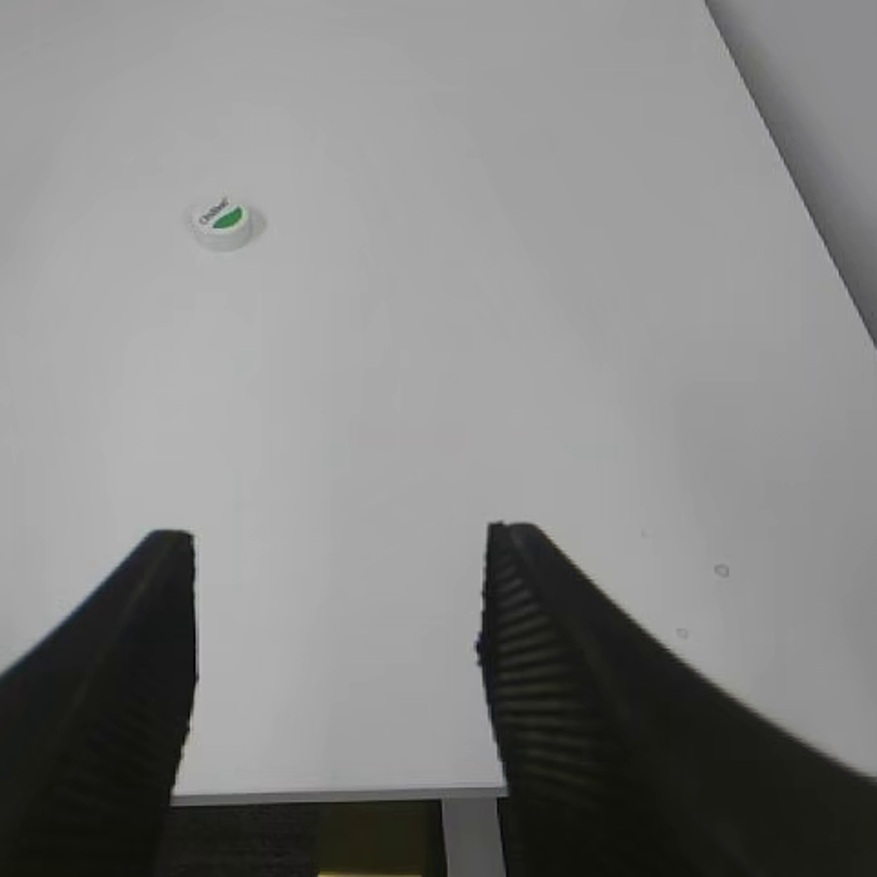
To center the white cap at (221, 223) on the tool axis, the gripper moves 5.7 centimetres left and 3.4 centimetres down.
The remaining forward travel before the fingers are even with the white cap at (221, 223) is 36.6 centimetres.
